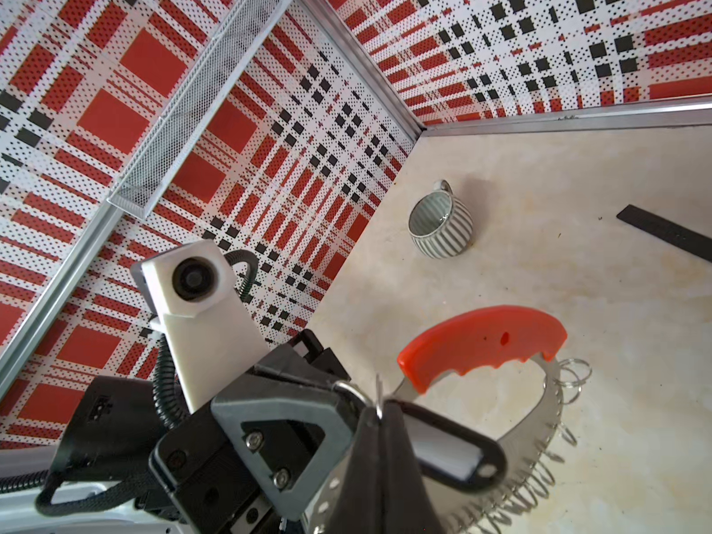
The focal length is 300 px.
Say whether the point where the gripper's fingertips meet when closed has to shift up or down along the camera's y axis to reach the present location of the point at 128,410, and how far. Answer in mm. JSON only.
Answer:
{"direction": "down", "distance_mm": 38}

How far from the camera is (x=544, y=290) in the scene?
0.366 metres

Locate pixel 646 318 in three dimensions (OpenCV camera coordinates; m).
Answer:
(0.297, 0.050, 0.281)

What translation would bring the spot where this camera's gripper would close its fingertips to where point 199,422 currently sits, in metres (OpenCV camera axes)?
(-0.080, 0.020, 0.053)

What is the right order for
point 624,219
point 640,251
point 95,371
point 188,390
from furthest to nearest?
point 95,371 > point 624,219 > point 640,251 > point 188,390

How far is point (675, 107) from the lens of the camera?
349 millimetres

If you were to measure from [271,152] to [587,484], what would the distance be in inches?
27.67

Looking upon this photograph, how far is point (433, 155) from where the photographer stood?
665mm

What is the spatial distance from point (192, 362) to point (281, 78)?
62.7cm

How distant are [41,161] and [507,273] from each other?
0.737 meters

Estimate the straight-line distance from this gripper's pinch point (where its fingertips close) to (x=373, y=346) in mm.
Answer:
458

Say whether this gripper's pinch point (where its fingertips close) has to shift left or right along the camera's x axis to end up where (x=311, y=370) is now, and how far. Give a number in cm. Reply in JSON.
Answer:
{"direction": "left", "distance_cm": 2.7}

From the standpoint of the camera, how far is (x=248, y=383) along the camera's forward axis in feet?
0.495

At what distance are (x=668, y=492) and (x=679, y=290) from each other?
0.172 m

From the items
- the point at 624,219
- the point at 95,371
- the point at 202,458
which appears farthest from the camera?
the point at 95,371

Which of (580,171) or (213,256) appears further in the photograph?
(580,171)

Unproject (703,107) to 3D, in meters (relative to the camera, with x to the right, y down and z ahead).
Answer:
(0.426, -0.183, 0.325)

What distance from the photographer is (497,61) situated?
491mm

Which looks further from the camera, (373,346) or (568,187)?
(373,346)

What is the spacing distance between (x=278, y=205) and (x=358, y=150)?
240mm

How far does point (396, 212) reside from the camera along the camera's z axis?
2.207 feet

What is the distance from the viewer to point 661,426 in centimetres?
24.4

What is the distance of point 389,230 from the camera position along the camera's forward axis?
26.15 inches

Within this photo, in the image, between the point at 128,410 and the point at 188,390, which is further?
the point at 128,410

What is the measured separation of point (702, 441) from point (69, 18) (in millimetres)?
901

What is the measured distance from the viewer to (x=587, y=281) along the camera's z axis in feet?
1.097

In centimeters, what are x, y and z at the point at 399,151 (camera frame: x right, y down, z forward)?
(12.5, -29.8, 81.0)
